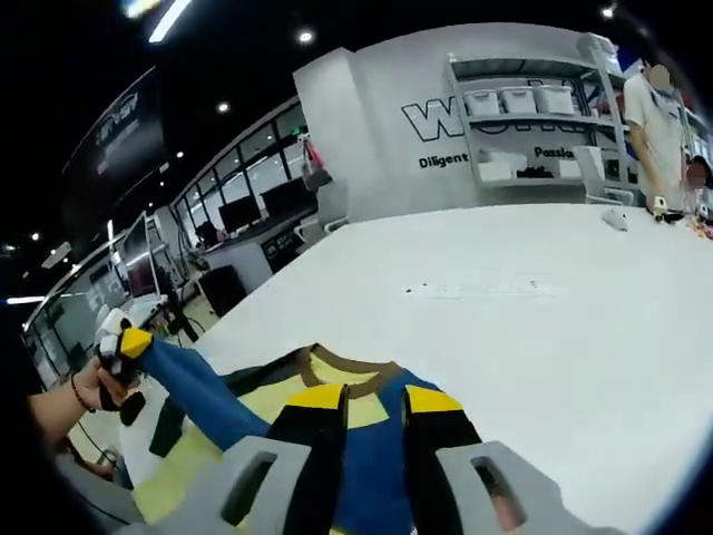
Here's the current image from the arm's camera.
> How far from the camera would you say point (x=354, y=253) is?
0.698 m
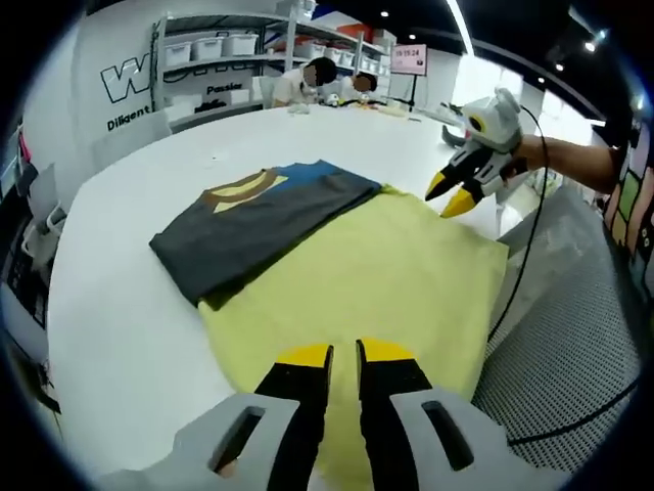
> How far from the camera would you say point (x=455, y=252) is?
0.253 m
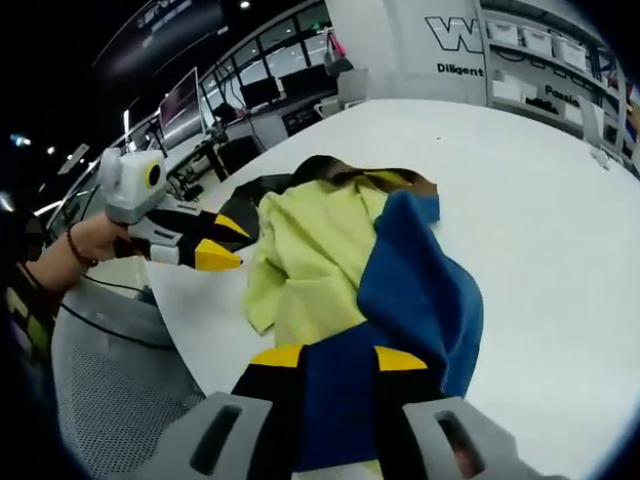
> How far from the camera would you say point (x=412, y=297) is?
0.142 m
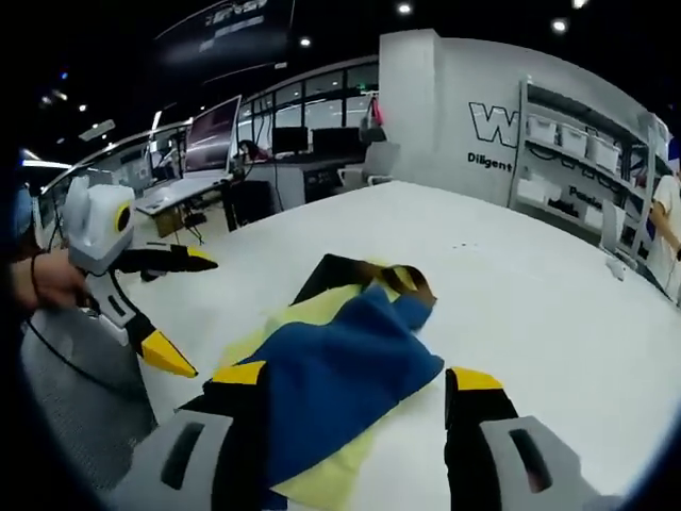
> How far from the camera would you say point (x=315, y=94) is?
3.207 m
